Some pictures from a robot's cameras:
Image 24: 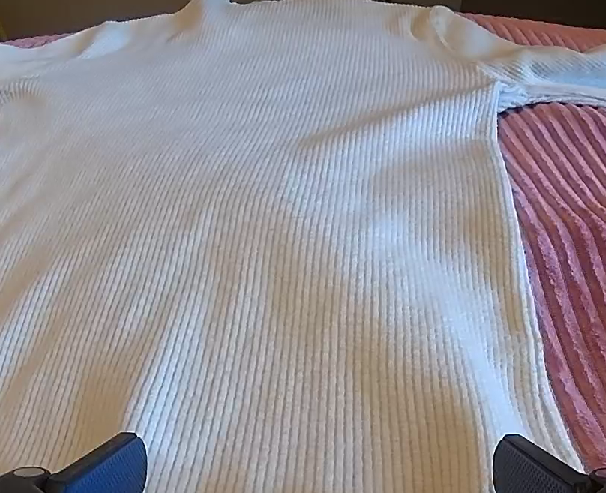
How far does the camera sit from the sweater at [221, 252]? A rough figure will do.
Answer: ~0.28 m
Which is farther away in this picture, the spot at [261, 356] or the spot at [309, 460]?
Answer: the spot at [261, 356]
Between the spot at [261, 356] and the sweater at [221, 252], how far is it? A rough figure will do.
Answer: ~0.07 m
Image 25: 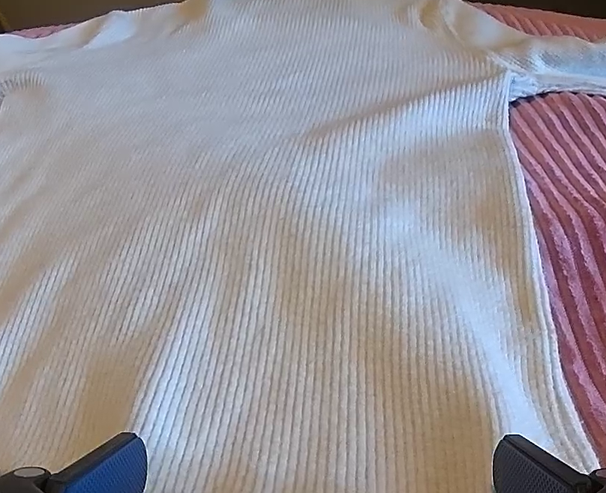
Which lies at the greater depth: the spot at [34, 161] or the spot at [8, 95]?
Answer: the spot at [8, 95]
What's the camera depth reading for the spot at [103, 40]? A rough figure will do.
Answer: ~0.52 m
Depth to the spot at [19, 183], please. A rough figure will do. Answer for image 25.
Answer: ~0.34 m
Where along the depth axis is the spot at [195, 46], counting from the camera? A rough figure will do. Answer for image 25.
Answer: ~0.48 m
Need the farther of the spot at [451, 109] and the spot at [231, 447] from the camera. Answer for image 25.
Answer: the spot at [451, 109]
